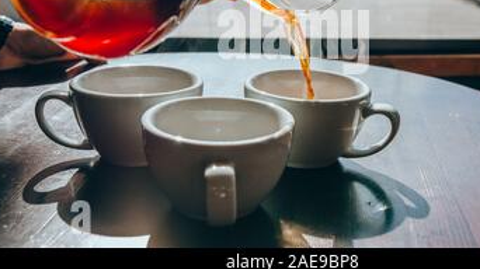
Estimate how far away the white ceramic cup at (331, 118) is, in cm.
80.2
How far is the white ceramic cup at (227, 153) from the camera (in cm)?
64.8
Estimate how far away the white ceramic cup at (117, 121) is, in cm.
77.8
